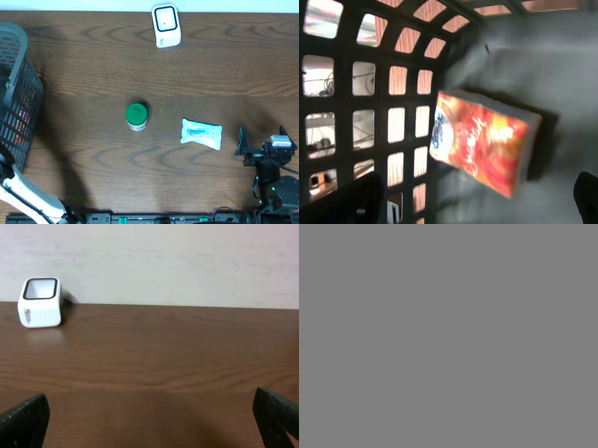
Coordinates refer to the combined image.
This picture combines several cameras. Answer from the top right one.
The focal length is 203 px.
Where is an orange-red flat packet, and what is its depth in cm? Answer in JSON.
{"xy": [485, 149], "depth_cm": 12.9}
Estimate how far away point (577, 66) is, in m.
0.122
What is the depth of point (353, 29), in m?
0.107
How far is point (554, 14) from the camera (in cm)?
11.2
